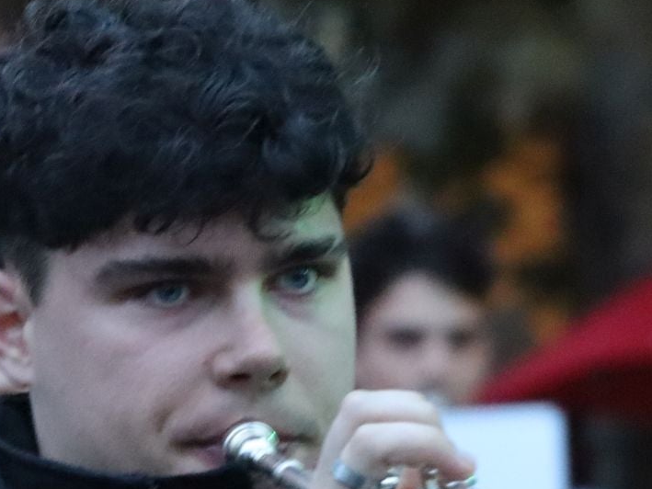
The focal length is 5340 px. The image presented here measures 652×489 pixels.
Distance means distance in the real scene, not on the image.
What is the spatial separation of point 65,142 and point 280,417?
0.31 metres

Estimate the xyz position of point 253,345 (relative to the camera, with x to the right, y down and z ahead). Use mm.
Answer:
(-63, 88, 4664)

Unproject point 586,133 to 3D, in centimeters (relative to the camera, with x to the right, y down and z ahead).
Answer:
(67, -28, 1368)

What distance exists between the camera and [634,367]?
12656 millimetres

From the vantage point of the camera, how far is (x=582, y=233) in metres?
14.4

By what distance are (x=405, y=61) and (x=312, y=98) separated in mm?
8443

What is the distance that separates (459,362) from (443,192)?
249 centimetres

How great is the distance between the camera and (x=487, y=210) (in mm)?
14739

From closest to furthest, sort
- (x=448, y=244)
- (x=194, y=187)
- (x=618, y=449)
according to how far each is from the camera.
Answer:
(x=194, y=187) < (x=448, y=244) < (x=618, y=449)

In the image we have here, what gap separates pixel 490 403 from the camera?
13.0m

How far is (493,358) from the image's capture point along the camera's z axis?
1775 centimetres

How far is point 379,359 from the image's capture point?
455 inches

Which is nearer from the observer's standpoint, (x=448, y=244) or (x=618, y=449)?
(x=448, y=244)

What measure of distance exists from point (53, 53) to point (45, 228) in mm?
200

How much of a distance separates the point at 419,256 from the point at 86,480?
714 cm

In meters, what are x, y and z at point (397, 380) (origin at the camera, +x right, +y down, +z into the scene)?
(0.15, 0.29, 11.45)

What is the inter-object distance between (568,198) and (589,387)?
106 inches

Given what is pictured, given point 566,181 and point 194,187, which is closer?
point 194,187

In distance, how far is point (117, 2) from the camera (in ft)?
16.5

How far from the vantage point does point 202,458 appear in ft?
15.3

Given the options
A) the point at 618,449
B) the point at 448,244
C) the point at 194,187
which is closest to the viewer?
the point at 194,187

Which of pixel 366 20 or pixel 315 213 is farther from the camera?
pixel 366 20

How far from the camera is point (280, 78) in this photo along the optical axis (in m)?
4.81
